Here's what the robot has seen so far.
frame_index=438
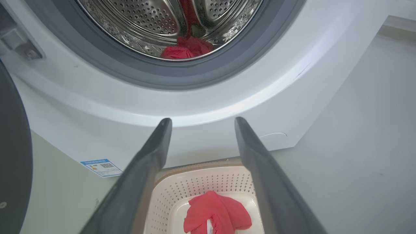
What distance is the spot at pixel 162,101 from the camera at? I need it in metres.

0.307 m

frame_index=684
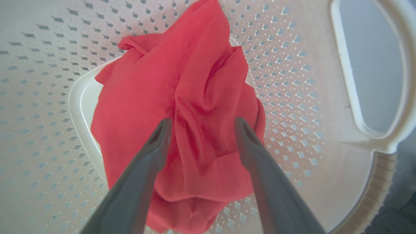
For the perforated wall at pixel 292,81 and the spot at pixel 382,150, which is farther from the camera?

the perforated wall at pixel 292,81

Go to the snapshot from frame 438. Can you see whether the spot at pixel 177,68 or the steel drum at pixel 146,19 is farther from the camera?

the steel drum at pixel 146,19

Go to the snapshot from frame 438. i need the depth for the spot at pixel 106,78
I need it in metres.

0.255 m

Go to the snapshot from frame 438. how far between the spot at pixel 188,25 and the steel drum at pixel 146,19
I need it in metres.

0.144 m

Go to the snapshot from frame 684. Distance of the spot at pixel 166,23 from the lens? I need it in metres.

0.175 m

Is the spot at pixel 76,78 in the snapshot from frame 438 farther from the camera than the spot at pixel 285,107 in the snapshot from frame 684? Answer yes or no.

yes

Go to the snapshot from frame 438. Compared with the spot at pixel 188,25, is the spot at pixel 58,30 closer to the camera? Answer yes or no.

yes

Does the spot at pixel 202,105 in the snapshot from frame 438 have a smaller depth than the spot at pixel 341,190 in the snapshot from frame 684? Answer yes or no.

no

